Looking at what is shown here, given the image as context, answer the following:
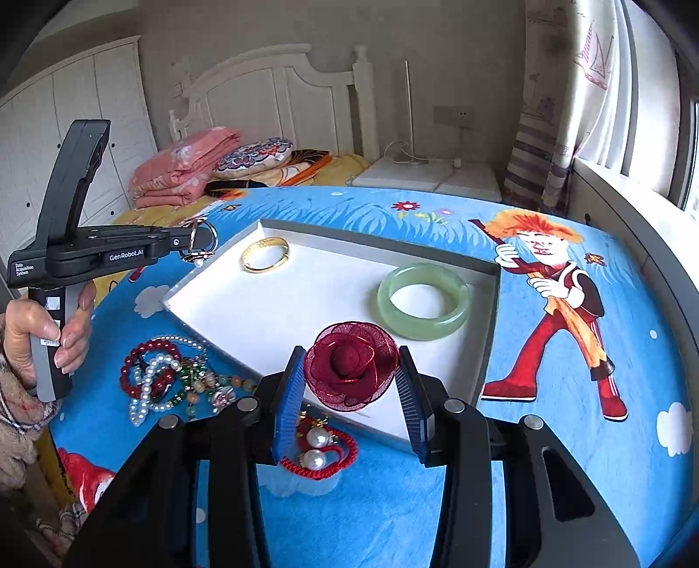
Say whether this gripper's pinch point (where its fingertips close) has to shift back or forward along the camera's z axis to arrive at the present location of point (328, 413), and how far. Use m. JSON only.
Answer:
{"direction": "forward", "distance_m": 0.020}

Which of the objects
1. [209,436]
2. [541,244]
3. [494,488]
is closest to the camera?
[209,436]

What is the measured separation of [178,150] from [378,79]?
3.293 feet

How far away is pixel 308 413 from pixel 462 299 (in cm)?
14.4

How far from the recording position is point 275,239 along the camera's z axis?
0.321 m

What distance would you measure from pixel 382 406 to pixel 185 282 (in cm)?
23.3

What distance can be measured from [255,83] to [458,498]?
1.624 metres

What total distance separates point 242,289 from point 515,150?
0.932 meters

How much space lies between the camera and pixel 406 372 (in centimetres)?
9.7

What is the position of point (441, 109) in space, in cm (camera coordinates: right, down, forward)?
(38.4, -76.4, 91.8)

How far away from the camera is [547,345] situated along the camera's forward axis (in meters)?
0.178

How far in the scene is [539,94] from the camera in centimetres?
51.2

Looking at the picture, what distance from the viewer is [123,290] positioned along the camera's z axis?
0.313 metres

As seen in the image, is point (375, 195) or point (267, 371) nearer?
point (267, 371)

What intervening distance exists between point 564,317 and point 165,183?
155.5 cm

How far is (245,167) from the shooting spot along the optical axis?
929 mm

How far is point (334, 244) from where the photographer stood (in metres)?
0.293

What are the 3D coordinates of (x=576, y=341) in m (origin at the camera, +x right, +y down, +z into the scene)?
(0.198, 0.047, 0.174)

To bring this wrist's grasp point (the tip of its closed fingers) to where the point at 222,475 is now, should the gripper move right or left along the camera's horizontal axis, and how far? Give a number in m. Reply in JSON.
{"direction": "left", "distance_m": 0.031}

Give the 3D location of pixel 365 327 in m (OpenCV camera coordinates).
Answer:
(0.006, 0.017, 0.118)

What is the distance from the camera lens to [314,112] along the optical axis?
1.106 metres

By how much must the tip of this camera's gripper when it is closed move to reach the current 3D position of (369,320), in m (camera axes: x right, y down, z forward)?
(0.013, -0.011, 0.092)

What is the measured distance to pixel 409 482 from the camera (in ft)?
0.414

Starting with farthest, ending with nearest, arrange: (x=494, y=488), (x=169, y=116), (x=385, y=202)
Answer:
(x=169, y=116) → (x=385, y=202) → (x=494, y=488)

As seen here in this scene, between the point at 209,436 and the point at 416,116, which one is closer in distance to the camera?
the point at 209,436

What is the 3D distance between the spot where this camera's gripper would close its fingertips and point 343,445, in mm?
62

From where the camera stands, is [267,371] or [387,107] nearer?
[267,371]
